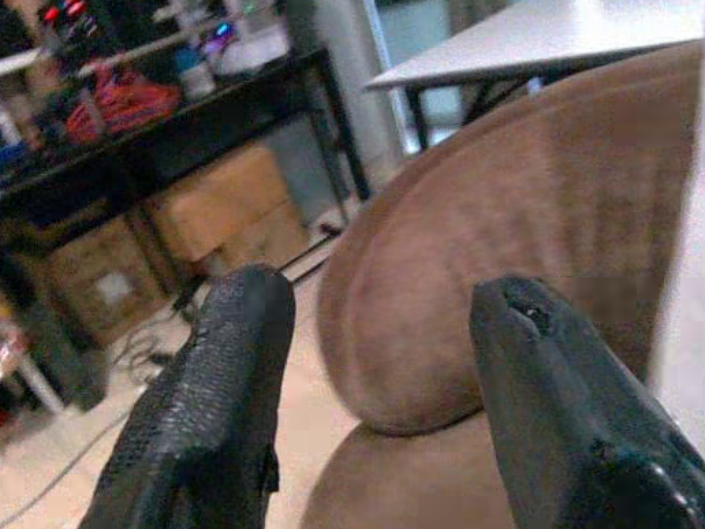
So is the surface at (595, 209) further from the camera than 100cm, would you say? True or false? False.
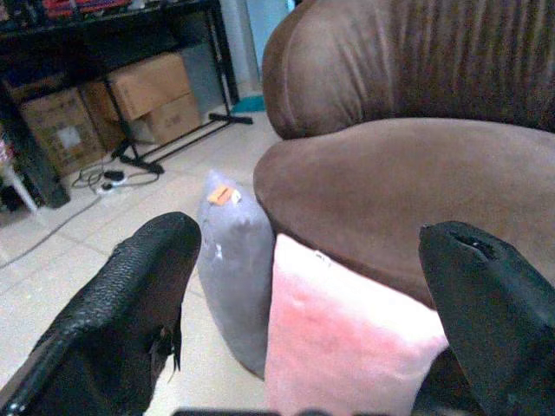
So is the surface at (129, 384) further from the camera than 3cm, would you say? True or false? True.
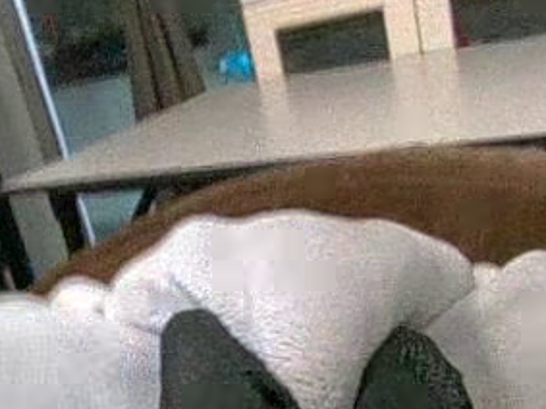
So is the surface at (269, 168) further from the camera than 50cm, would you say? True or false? True.
